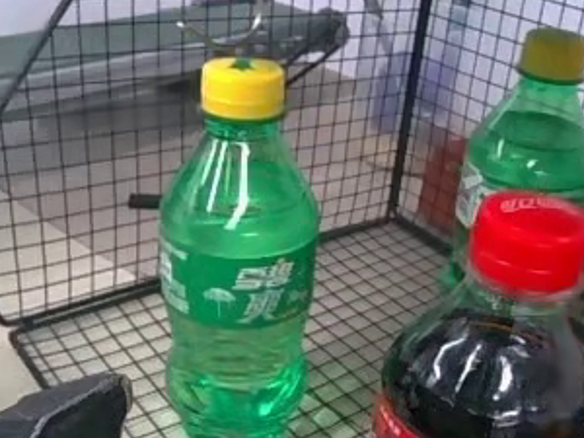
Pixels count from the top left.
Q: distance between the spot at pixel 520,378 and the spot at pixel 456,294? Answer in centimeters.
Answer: 3.0 centimeters.
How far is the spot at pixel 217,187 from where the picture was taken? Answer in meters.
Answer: 0.284 meters.
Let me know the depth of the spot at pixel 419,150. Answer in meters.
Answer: 0.557 meters.
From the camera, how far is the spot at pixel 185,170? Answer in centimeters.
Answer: 29.8 centimeters.
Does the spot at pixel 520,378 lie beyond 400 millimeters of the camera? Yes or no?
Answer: No.
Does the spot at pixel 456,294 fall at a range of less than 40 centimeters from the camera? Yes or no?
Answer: Yes.
